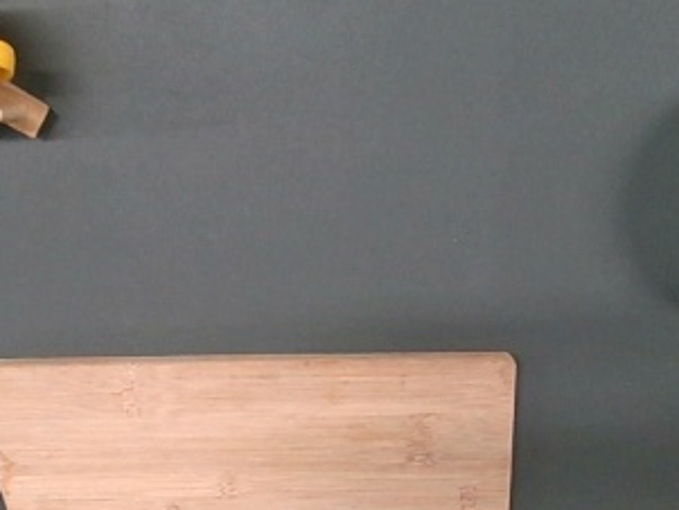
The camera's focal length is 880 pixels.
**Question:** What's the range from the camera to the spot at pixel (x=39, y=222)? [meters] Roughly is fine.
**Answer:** about 0.53 meters

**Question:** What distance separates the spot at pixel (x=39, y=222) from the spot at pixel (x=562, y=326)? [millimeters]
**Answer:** about 328 millimeters

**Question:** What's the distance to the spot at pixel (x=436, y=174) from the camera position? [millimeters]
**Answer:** about 532 millimeters

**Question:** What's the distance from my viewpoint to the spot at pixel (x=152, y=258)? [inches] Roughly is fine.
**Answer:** about 21 inches

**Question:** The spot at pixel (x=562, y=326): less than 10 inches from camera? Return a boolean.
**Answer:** false

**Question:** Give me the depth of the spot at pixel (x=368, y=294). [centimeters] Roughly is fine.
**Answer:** about 54 centimeters

